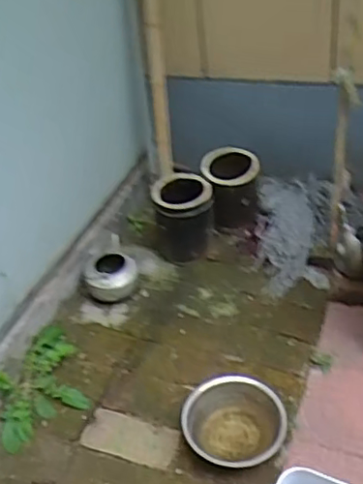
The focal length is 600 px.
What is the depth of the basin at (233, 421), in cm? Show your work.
Endpoints: (179, 421), (288, 421)
Real size ≈ 25.4 cm
Apparent size = 288 − 179 = 109 px
Distance from the camera = focal length × real size / apparent size = 600 × 25.4 / 109 = 139.8 cm
